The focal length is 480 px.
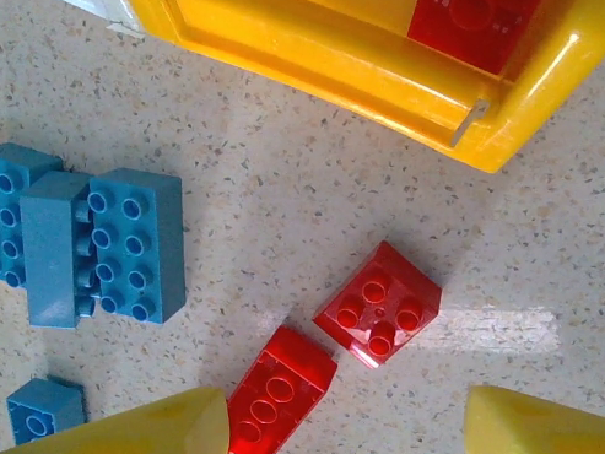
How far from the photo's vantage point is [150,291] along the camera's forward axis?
213mm

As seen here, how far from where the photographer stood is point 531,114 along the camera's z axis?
0.106 m

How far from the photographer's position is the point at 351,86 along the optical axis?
13.7cm

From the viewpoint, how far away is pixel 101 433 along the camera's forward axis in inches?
2.86

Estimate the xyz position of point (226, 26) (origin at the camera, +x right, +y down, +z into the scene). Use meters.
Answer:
(-0.022, -0.057, 0.139)

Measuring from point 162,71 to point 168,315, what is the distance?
0.105m

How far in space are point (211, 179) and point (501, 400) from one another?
155 mm

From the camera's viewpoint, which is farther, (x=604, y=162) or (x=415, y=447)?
(x=415, y=447)

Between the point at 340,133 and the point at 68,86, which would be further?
the point at 68,86

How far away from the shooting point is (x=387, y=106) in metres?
0.137

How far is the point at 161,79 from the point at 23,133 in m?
0.081

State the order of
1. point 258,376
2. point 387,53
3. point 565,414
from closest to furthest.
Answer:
point 565,414
point 387,53
point 258,376

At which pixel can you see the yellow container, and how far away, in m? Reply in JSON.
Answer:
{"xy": [312, 49], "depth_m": 0.132}

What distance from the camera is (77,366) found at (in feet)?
0.908

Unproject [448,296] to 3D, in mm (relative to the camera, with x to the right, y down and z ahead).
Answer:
(58, 28, 188)

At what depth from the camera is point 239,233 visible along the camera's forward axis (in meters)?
0.211

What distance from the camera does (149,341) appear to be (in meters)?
0.251

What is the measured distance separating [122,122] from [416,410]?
0.181 m
